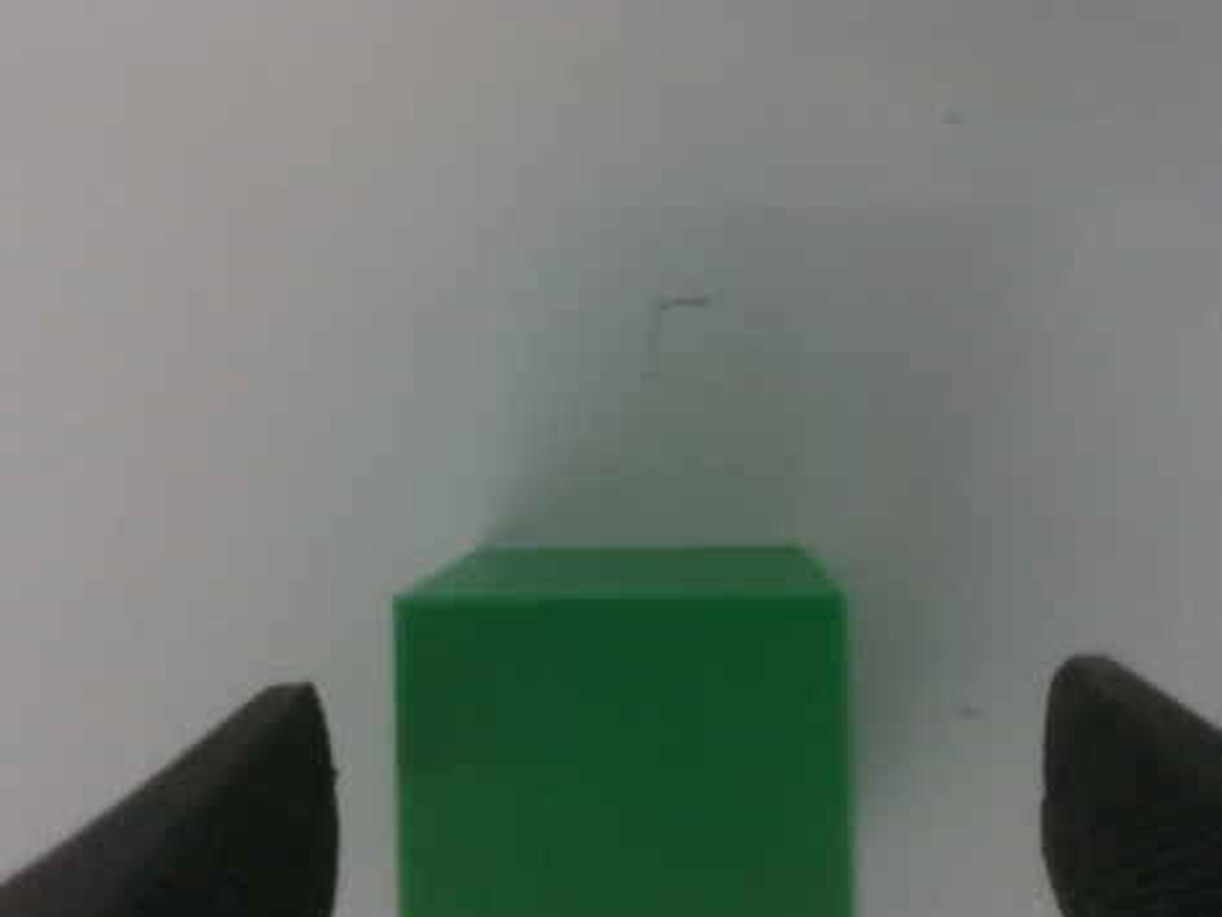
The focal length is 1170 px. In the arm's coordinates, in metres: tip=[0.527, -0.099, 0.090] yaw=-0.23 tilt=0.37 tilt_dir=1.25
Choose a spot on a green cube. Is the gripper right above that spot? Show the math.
Green cube: pixel (618, 729)
Spot straight below the gripper: (690, 729)
Offset right in the image ≈ -0.008 m
Offset up in the image ≈ 0.000 m
Image right, in the arm's axes = (cos(yaw), sin(yaw)) = (cos(-0.23), sin(-0.23)) = (0.974, -0.228)
Image up, in the arm's axes = (-sin(yaw), cos(yaw)) = (0.228, 0.974)
Move = offset right × image right + offset up × image up = -0.008 × (0.974, -0.228) + 0.000 × (0.228, 0.974) = (-0.008, 0.002) m
Target = tip + move = (0.527, -0.099) + (-0.008, 0.002) = (0.519, -0.097) m
Length of the move = √((-0.008)² + 0.002²) = 0.008 m
Lined up (within 0.02 m)? 0.008 < 0.02, so yes
